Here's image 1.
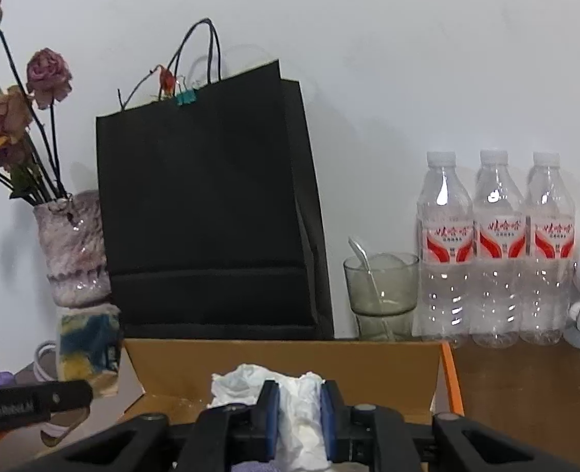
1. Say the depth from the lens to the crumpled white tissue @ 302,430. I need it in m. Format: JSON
{"estimate_m": 0.113}
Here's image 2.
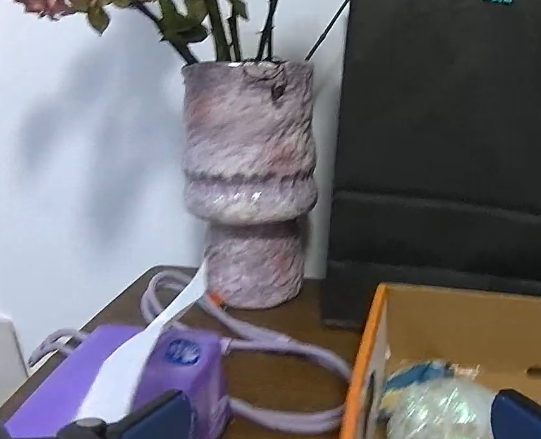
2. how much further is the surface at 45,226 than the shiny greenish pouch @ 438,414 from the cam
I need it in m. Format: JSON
{"estimate_m": 0.433}
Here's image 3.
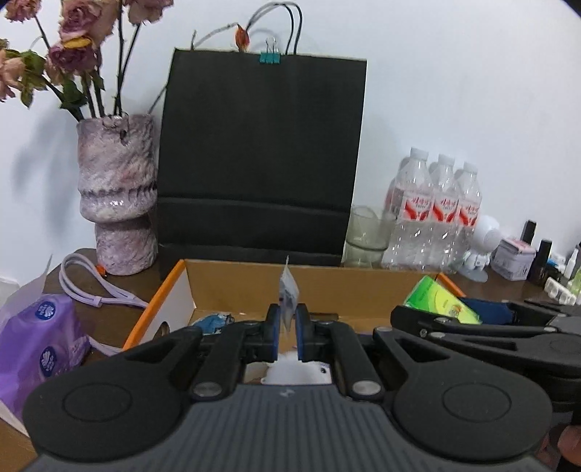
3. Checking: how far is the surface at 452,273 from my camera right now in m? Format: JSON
{"estimate_m": 0.498}
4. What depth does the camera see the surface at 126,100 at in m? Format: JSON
{"estimate_m": 0.369}
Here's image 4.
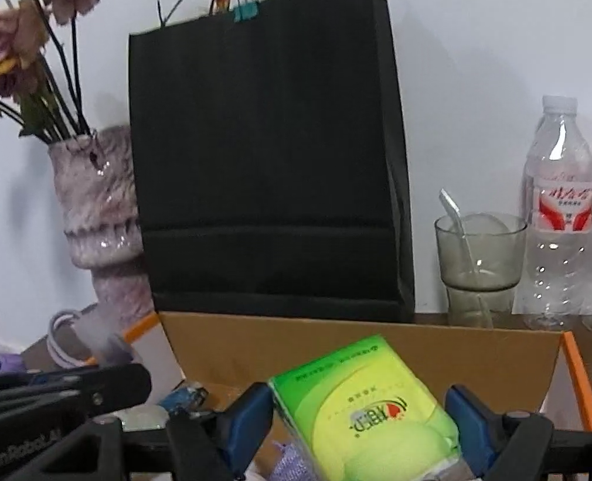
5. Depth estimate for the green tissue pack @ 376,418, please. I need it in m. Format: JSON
{"estimate_m": 0.122}
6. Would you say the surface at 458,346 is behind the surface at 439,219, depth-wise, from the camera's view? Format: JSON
{"estimate": false}
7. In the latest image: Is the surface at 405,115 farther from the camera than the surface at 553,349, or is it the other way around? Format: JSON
{"estimate": "surface at 405,115"}
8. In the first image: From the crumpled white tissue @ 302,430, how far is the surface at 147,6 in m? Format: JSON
{"estimate_m": 0.616}
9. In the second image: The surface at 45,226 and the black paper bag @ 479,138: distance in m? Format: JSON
{"estimate_m": 0.611}
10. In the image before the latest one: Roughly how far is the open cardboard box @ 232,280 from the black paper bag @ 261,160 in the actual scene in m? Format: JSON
{"estimate_m": 0.152}
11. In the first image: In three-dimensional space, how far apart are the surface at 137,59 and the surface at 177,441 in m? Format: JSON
{"estimate_m": 0.581}
